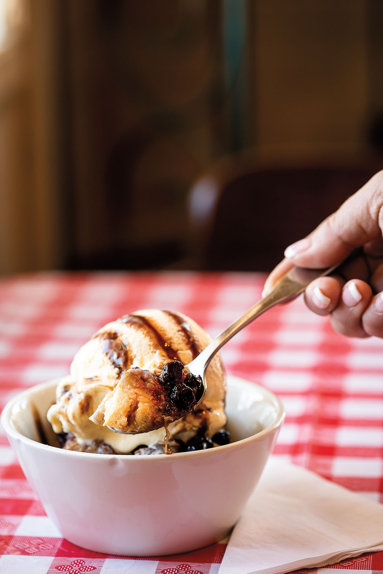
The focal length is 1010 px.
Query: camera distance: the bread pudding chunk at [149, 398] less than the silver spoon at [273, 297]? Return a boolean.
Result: True
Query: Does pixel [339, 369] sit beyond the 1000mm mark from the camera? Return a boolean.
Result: False
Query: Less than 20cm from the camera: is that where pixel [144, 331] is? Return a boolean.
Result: False
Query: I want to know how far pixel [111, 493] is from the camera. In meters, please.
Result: 0.371
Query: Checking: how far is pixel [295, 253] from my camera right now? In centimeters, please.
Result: 48.5
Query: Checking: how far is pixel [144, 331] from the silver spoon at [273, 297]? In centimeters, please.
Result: 6.5
